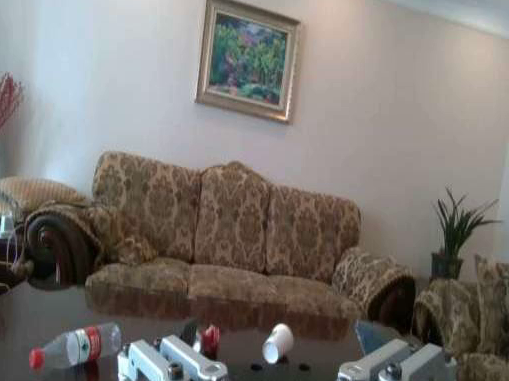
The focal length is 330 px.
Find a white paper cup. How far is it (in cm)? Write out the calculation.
Location: (278, 343)
Edge pixels: (267, 337), (288, 351)
Apparent span = sqrt((288 - 267)^2 + (351 - 337)^2) = 25 px
Real span ≈ 7.9 cm
Distance from the camera = focal length * real span / apparent span = 330 * 7.9 / 25 = 104.3 cm
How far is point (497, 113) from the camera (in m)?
3.250
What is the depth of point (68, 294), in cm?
129.5
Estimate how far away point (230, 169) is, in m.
2.654
